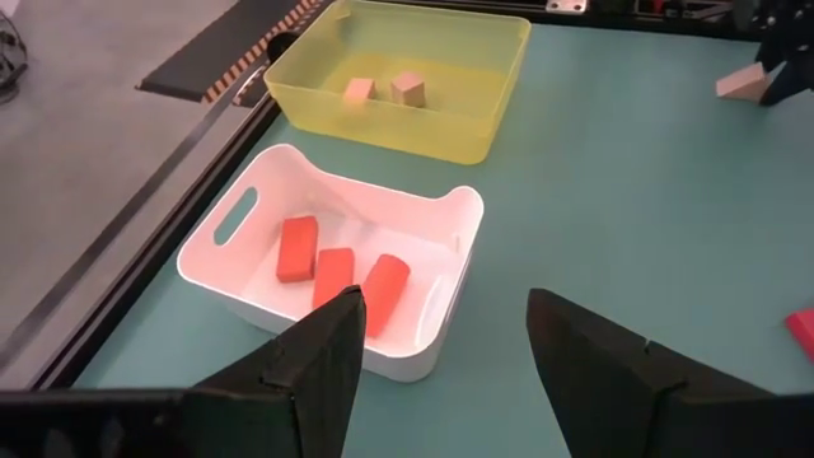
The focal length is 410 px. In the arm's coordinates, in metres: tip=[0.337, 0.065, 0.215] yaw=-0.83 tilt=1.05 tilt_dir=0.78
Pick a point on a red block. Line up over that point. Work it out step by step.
Red block: at (300, 230)
Spot straight below the gripper: below the image
Gap right in the image ≈ -0.122 m
Gap up in the image ≈ 0.186 m
Image right, in the arm's axes = (cos(yaw), sin(yaw)) = (cos(-0.83), sin(-0.83)) = (0.675, -0.738)
Image up, in the arm's axes = (-sin(yaw), cos(yaw)) = (0.738, 0.675)
Move = gap right · image right + gap up · image up = -0.122 · (0.675, -0.738) + 0.186 · (0.738, 0.675) = (0.055, 0.216) m
New position = tip + move = (0.337, 0.065) + (0.055, 0.216) = (0.392, 0.281) m
Distance to move = √(0.055² + 0.216²) = 0.223 m
Lined up to begin with (within 0.02 m)? 0.223 ≥ 0.02, so no
